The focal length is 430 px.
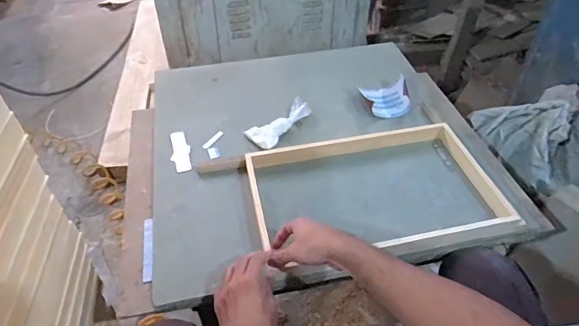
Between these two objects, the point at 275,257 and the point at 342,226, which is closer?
the point at 275,257

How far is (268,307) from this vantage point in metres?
0.54

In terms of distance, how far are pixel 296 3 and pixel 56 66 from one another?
1.16 metres

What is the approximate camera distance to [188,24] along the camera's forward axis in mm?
1535

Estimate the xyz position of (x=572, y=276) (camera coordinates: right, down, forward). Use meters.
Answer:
(0.561, 0.225, 0.849)

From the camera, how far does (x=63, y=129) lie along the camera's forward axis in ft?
5.34

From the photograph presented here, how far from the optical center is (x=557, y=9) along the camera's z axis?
932 millimetres

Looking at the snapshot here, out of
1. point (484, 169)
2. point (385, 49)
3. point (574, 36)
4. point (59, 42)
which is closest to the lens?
point (484, 169)

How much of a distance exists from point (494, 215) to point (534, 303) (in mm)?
147

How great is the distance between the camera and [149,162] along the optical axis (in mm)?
798

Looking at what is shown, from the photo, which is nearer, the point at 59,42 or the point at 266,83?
the point at 266,83

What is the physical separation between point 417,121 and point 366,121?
0.346 ft

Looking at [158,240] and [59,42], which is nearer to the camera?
[158,240]

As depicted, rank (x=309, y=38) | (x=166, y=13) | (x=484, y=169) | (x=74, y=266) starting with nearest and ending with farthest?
(x=74, y=266) → (x=484, y=169) → (x=166, y=13) → (x=309, y=38)

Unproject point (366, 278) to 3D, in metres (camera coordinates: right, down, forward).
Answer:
(0.085, 0.128, 0.473)

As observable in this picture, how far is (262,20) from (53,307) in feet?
4.11

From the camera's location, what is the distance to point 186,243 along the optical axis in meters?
0.67

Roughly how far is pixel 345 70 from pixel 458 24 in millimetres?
658

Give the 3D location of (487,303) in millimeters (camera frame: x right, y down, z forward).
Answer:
(185, 131, 400)

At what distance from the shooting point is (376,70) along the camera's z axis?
1.00m

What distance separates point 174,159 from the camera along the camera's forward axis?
2.621 ft

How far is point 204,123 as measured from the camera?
0.88 m

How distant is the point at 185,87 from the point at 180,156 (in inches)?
8.68
